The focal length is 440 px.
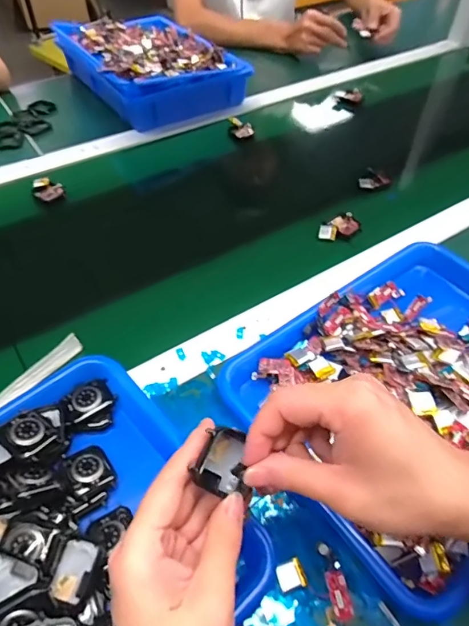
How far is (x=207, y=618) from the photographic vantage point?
0.212m

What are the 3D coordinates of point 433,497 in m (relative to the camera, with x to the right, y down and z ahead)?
(0.097, 0.090, 0.213)

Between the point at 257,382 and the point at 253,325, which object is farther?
the point at 253,325

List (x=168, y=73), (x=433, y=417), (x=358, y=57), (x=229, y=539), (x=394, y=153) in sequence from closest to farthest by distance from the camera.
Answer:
(x=229, y=539) → (x=433, y=417) → (x=168, y=73) → (x=358, y=57) → (x=394, y=153)

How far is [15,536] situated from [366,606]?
256mm

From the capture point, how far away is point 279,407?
0.787 feet

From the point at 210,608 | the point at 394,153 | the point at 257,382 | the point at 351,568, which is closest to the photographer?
the point at 210,608

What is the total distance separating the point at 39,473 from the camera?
1.095 feet

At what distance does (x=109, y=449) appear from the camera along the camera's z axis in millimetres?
385

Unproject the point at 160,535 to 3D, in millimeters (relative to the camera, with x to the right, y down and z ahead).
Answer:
(-38, 114, 224)

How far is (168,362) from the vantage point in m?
0.442

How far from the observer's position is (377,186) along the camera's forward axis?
63.2cm

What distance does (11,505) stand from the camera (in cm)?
32.0

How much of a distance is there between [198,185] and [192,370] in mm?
948

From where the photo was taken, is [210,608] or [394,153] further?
[394,153]

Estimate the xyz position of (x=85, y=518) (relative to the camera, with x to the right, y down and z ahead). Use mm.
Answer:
(-116, 160, 339)

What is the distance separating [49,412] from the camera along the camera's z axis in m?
0.372

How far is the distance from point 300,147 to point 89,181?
91.0 cm

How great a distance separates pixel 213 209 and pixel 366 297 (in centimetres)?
91.0

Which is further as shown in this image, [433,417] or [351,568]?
[433,417]

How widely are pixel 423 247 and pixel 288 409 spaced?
36.6 centimetres

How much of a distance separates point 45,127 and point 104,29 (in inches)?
9.83

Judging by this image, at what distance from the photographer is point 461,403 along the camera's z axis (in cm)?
37.4
